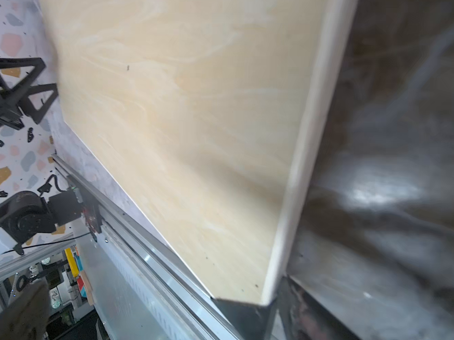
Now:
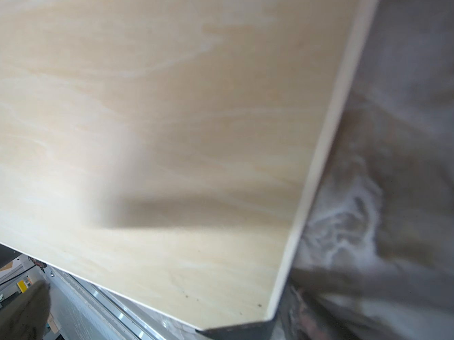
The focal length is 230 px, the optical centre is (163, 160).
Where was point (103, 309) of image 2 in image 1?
[156, 278]
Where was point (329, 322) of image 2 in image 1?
on the gripper
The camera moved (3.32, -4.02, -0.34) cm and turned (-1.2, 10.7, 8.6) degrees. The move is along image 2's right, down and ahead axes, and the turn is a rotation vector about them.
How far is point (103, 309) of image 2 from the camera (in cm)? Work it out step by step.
Match in image 1: (156, 278)
Lens distortion: small, but non-square pixels can throw off triangulation
Estimated depth ≈ 29.2 cm
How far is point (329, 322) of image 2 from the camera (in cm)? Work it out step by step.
Match in image 1: it moves with the camera, so can't triangulate
Estimated depth ≈ 6.9 cm
